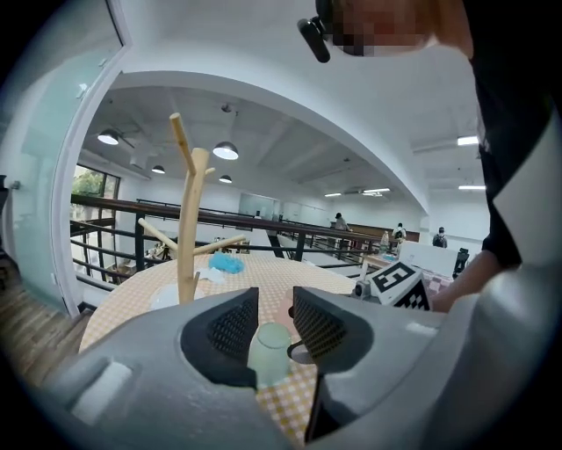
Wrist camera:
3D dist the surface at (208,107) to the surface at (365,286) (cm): 426.3
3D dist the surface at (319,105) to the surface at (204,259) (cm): 174.7
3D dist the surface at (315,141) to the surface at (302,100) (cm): 307.7
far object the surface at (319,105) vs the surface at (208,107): surface at (208,107)
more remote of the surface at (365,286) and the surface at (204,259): surface at (204,259)
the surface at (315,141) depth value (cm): 367.4
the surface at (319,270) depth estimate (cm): 75.9
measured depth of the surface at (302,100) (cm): 104.1
